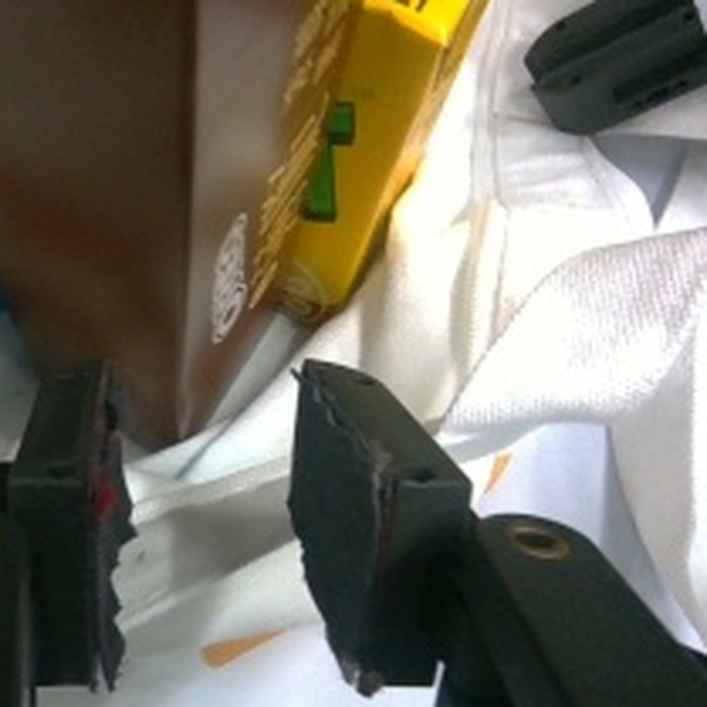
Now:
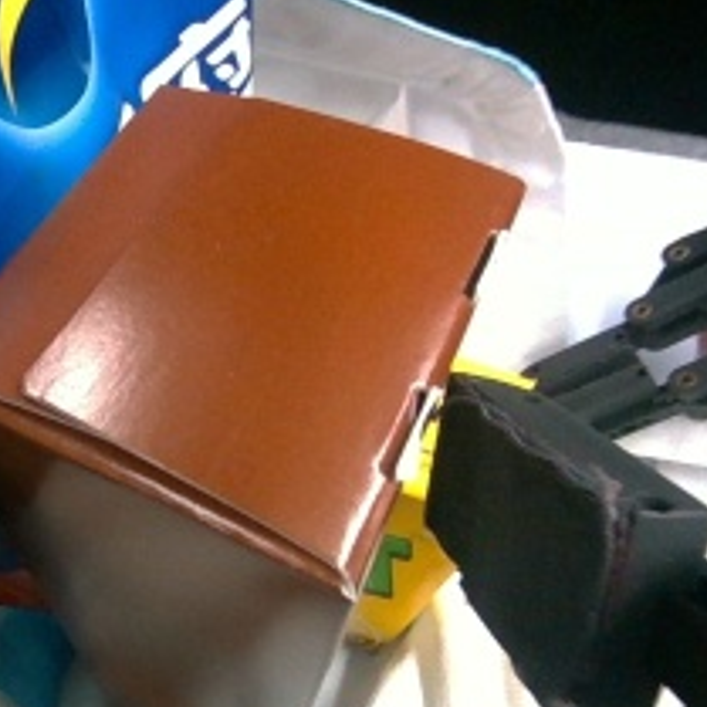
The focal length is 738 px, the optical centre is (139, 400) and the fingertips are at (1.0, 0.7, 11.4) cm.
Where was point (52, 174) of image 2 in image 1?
out of view
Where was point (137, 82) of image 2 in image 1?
out of view
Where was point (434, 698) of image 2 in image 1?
[372, 338]
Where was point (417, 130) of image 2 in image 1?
out of view
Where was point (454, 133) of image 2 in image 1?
out of view
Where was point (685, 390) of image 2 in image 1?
out of view
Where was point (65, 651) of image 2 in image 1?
out of view
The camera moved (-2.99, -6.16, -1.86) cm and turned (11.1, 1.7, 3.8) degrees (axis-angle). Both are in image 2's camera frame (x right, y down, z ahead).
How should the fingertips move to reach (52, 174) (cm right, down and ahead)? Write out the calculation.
Match in image 1: out of view, so can't triangulate
Depth by eye ≈ 12.0 cm
Right of the camera = (x − centre x) × depth / focal length = (52 − 139) × 12.0 / 738 = -1.4 cm
Down from the camera = (y − centre y) × depth / focal length = (174 − 400) × 12.0 / 738 = -3.7 cm
Offset = (right, down, depth) − fingertips = (-1.4, -3.7, 12.0) − (1.0, 0.7, 11.4) = (-2.4, -4.4, 0.6) cm
If I closed now, would that point be between the fingertips? no
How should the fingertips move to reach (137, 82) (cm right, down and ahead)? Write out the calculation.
Match in image 1: out of view, so can't triangulate
Depth by eye ≈ 14.4 cm
Right of the camera = (x − centre x) × depth / focal length = (137 − 139) × 14.4 / 738 = 0.0 cm
Down from the camera = (y − centre y) × depth / focal length = (82 − 400) × 14.4 / 738 = -6.2 cm
Offset = (right, down, depth) − fingertips = (0.0, -6.2, 14.4) − (1.0, 0.7, 11.4) = (-1.0, -6.9, 3.0) cm
If I closed now, would that point be between the fingertips? no
